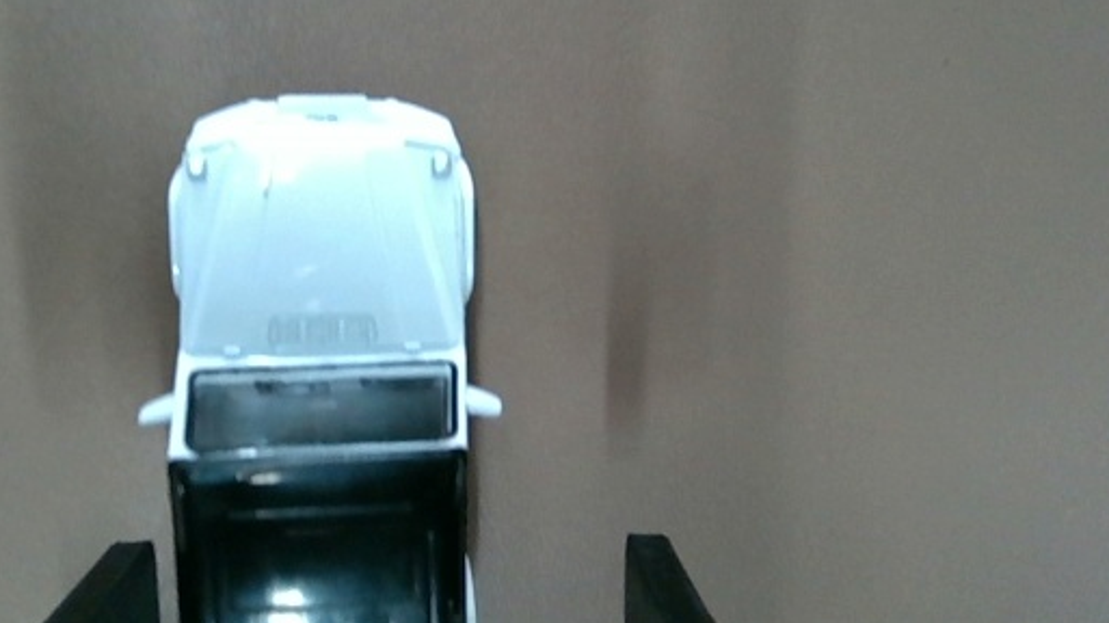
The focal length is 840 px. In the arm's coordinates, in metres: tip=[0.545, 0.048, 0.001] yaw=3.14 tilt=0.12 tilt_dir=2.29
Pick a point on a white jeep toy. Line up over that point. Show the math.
White jeep toy: at (314, 258)
Spot straight below the gripper: (395, 559)
Gap right in the image: about -0.011 m
Gap up in the image: about 0.064 m
Image right, in the arm's axes = (cos(yaw), sin(yaw)) = (cos(3.14), sin(3.14)) = (-1.000, 0.002)
Image up, in the arm's axes = (-sin(yaw), cos(yaw)) = (-0.002, -1.000)
Move = gap right * image right + gap up * image up = -0.011 * (-1.000, 0.002) + 0.064 * (-0.002, -1.000) = (0.011, -0.064) m
New position = tip + move = (0.545, 0.048) + (0.011, -0.064) = (0.556, -0.016) m
Length of the move = sqrt(0.011^2 + (-0.064)^2) = 0.065 m
Lined up before moving (within 0.02 m)? 0.065 >= 0.02, so no
